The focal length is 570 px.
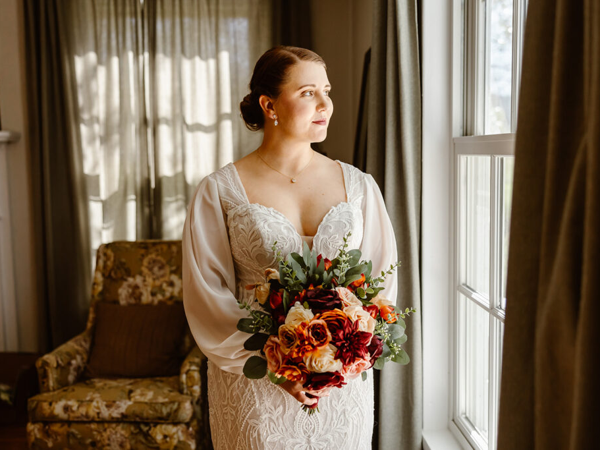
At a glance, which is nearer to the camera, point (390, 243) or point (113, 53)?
point (390, 243)

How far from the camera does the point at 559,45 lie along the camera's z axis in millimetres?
707

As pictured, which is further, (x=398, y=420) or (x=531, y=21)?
(x=398, y=420)

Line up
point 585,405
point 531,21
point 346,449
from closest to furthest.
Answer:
point 585,405, point 531,21, point 346,449

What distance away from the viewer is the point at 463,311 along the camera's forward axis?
2066 millimetres

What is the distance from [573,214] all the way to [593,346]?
157 millimetres

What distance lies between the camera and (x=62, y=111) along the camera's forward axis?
12.4 ft

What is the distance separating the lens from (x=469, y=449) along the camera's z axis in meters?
1.96

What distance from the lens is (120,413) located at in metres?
2.73

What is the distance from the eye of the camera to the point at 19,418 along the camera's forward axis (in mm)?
3537

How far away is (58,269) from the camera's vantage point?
3.88 metres

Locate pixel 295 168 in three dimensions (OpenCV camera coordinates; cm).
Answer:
(-1, -17, 176)

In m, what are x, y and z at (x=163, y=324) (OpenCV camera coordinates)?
(-0.76, 0.56, 3.18)

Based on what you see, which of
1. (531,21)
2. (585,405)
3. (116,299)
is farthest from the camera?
(116,299)

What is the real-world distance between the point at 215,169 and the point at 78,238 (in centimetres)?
102

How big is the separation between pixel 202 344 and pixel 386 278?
59 centimetres

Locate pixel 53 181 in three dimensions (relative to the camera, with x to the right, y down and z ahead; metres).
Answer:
(-1.65, -0.29, 3.84)

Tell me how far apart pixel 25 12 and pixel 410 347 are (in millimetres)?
3275

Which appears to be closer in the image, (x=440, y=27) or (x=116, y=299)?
(x=440, y=27)

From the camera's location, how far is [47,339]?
3.91 metres

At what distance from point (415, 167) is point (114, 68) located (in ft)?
8.23

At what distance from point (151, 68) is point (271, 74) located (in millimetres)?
2344

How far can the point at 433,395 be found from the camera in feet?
7.23
